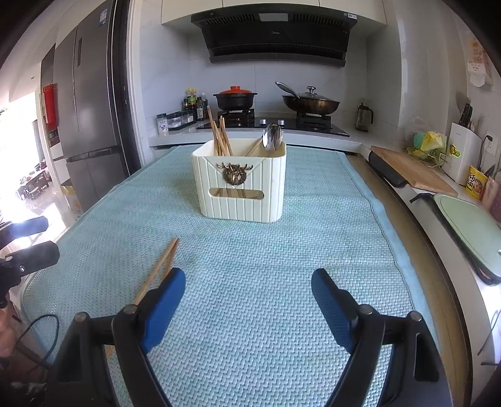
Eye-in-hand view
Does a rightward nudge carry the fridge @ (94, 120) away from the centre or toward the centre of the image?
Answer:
toward the centre
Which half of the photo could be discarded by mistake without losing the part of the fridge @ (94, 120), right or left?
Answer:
right
